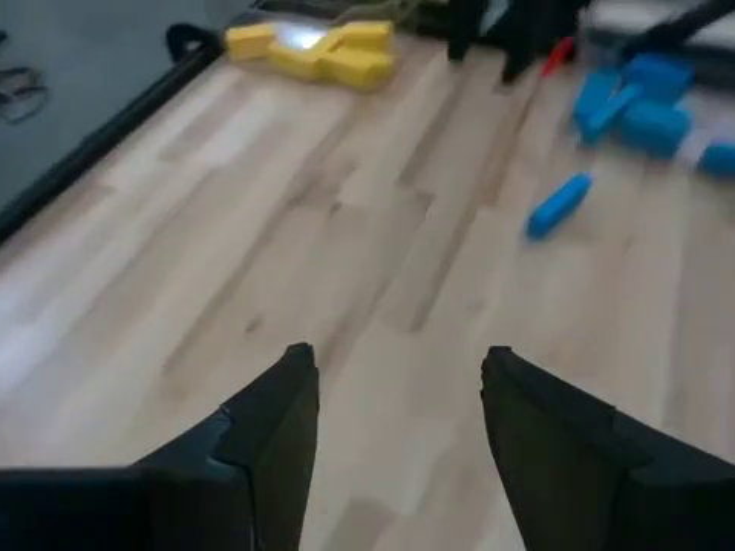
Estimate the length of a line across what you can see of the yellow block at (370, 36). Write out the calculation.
Actual size ≈ 6.5 cm
Edges: (340, 36), (392, 36)
Size in the image = 392 - 340 = 52 px
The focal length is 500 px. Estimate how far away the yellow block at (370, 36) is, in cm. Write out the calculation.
Distance from the camera = focal length × actual size / size in the image = 500 × 6.5 / 52 = 62.5 cm
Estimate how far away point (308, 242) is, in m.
0.461
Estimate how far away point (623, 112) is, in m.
0.502
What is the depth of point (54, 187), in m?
0.512
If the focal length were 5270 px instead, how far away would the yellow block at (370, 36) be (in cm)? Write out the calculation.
Distance from the camera = focal length × actual size / size in the image = 5270 × 6.5 / 52 = 658.8 cm
